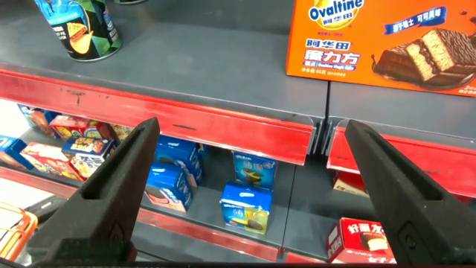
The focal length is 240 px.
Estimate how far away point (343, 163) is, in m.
0.23
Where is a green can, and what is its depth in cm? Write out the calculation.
Pixel: (78, 18)
Edges: (56, 34), (107, 12)
Apparent span = √((107 - 56)² + (34 - 12)²) = 56 px
Physical span ≈ 6.2 cm
Depth = focal length · physical span / apparent span = 240 · 6.2 / 56 = 26.6 cm
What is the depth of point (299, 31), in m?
0.22
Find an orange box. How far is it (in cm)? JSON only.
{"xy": [392, 44], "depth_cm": 21.0}
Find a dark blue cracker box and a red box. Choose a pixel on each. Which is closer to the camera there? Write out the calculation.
Dark blue cracker box: at (247, 199), depth ≈ 48.4 cm
Red box: at (71, 126), depth ≈ 64.5 cm
Comparison: 48.4 < 64.5
Closer to the camera: dark blue cracker box
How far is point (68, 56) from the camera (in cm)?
31.2
